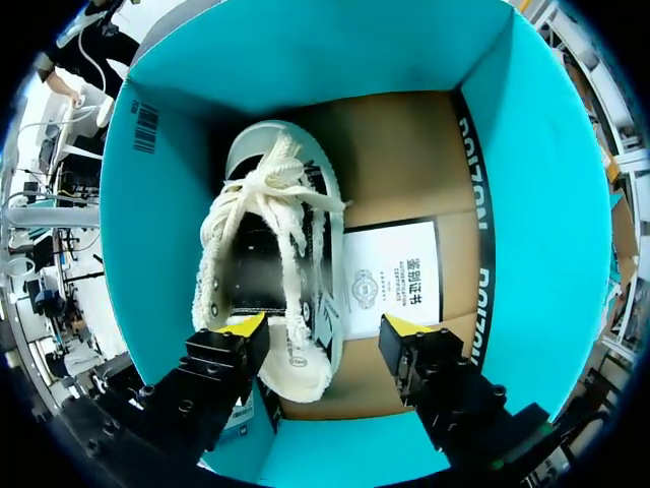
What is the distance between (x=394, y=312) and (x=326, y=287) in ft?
0.309

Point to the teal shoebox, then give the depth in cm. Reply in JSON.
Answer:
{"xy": [306, 60], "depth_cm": 12.2}

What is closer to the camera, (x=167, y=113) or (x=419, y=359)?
(x=419, y=359)

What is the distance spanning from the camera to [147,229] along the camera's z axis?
10.4 cm

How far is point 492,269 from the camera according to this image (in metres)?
0.158

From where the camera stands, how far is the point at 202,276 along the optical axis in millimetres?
116

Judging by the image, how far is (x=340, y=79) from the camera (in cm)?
15.4

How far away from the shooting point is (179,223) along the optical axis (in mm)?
135

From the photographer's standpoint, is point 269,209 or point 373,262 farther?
point 373,262

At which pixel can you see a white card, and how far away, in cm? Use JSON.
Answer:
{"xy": [395, 276], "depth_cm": 20.1}

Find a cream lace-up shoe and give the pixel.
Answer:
[269, 265]

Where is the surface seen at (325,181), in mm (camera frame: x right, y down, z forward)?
(-1, -47, 163)

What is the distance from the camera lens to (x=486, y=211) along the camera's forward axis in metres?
0.159

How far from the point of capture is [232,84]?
5.10 inches

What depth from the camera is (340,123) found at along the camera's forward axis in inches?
7.65

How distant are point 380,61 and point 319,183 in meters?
0.122

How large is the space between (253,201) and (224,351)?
91mm

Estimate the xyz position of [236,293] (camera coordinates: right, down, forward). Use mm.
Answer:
(-60, 35, 131)

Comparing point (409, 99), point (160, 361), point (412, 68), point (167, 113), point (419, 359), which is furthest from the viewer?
point (409, 99)

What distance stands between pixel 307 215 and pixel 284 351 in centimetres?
13.4
